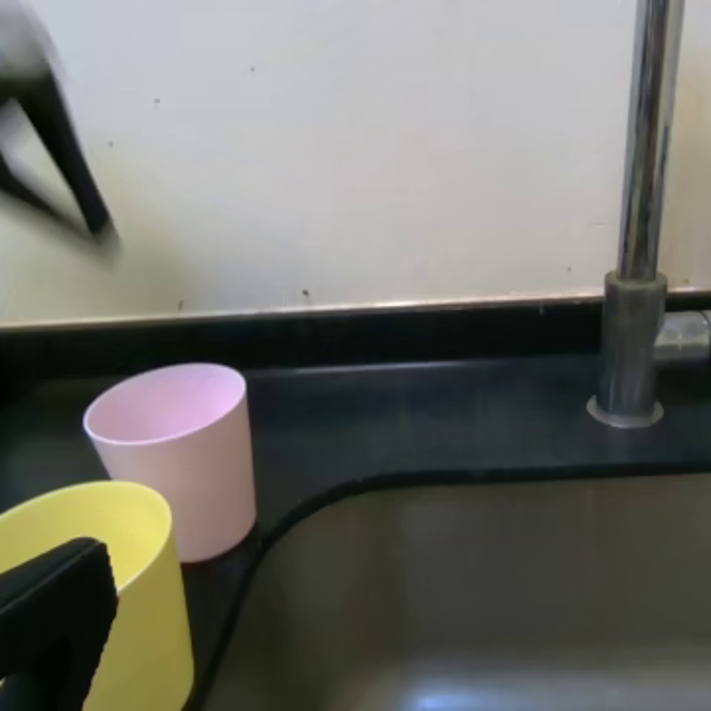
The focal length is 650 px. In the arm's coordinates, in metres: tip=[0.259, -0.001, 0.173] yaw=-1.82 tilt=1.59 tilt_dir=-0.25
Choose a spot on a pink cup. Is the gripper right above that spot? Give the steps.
Pink cup: at (172, 474)
Spot straight below the gripper: below the image
Error right in the image ≈ -0.127 m
Error up in the image ≈ 0.163 m
Image right, in the arm's axes = (cos(yaw), sin(yaw)) = (cos(-1.82), sin(-1.82)) = (-0.247, -0.969)
Image up, in the arm's axes = (-sin(yaw), cos(yaw)) = (0.969, -0.247)
Move = error right × image right + error up × image up = -0.127 × (-0.247, -0.969) + 0.163 × (0.969, -0.247) = (0.189, 0.083) m
New position = tip + move = (0.259, -0.001) + (0.189, 0.083) = (0.448, 0.082) m
Length of the move = √(0.189² + 0.083²) = 0.206 m
Lined up (within 0.02 m)? 0.206 ≥ 0.02, so no
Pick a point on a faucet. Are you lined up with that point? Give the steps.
Faucet: at (646, 218)
Spot straight below the gripper: below the image
Error right in the image ≈ 0.117 m
Error up in the image ≈ 0.295 m
Image right, in the arm's axes = (cos(yaw), sin(yaw)) = (cos(-1.82), sin(-1.82)) = (-0.247, -0.969)
Image up, in the arm's axes = (-sin(yaw), cos(yaw)) = (0.969, -0.247)
Move = error right × image right + error up × image up = 0.117 × (-0.247, -0.969) + 0.295 × (0.969, -0.247) = (0.257, -0.186) m
New position = tip + move = (0.259, -0.001) + (0.257, -0.186) = (0.516, -0.187) m
Length of the move = √(0.257² + (-0.186)²) = 0.317 m
Lined up (within 0.02 m)? 0.317 ≥ 0.02, so no
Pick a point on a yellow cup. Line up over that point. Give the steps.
Yellow cup: at (149, 629)
Spot straight below the gripper: below the image
Error right in the image ≈ -0.107 m
Error up in the image ≈ 0.082 m
Image right, in the arm's axes = (cos(yaw), sin(yaw)) = (cos(-1.82), sin(-1.82)) = (-0.247, -0.969)
Image up, in the arm's axes = (-sin(yaw), cos(yaw)) = (0.969, -0.247)
Move = error right × image right + error up × image up = -0.107 × (-0.247, -0.969) + 0.082 × (0.969, -0.247) = (0.106, 0.083) m
New position = tip + move = (0.259, -0.001) + (0.106, 0.083) = (0.365, 0.082) m
Length of the move = √(0.106² + 0.083²) = 0.135 m
Lined up already (within 0.02 m)? 0.135 ≥ 0.02, so no
